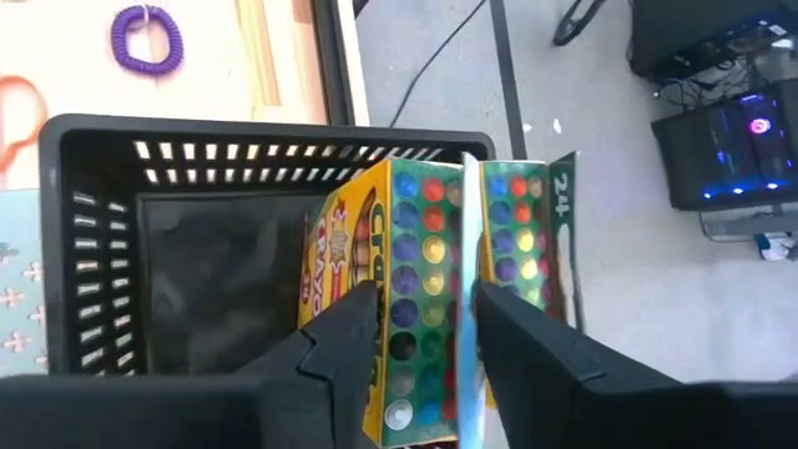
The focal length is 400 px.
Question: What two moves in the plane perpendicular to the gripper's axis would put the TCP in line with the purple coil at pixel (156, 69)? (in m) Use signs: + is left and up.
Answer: [0.191, 0.061]

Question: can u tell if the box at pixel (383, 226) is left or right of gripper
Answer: left

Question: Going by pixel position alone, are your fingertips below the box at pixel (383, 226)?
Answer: yes

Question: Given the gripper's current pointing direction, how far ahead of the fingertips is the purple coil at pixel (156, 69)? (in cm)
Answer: 22.8

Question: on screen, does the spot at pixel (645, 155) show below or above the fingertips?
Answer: above

